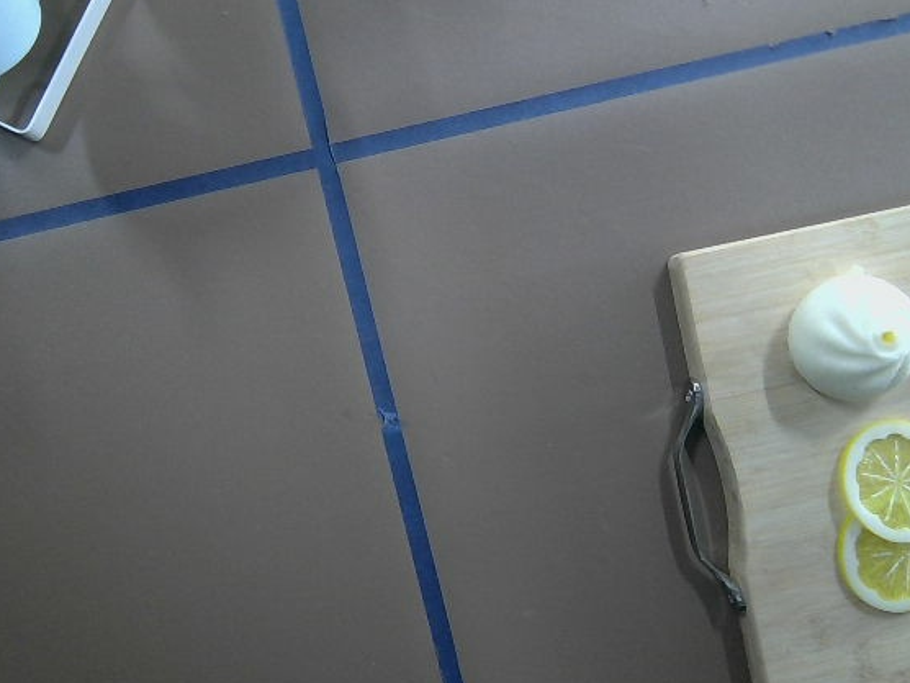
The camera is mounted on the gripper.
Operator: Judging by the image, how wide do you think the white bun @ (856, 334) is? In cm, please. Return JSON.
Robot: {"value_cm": 5.9}
